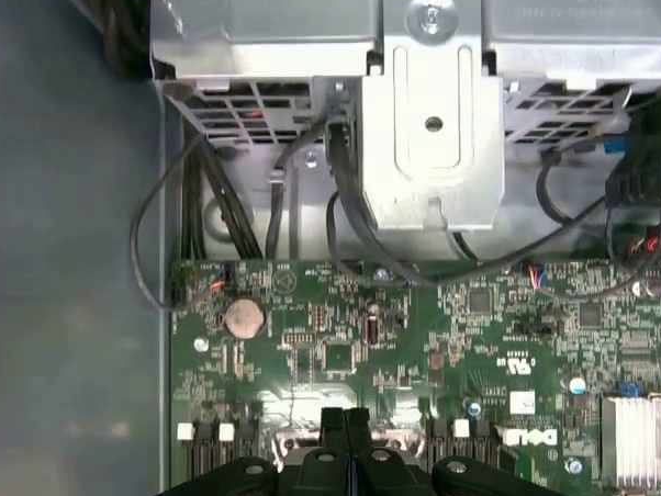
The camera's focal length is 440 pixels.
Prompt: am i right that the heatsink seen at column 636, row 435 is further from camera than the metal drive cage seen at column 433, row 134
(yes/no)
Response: Yes

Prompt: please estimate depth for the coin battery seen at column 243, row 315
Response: 8.7 in

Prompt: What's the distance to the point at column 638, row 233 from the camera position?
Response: 9.1 in

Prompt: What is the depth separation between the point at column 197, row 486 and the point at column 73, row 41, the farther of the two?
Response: 1.8 in

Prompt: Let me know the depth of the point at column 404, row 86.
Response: 5.9 in

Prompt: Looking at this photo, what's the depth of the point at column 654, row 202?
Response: 6.4 in

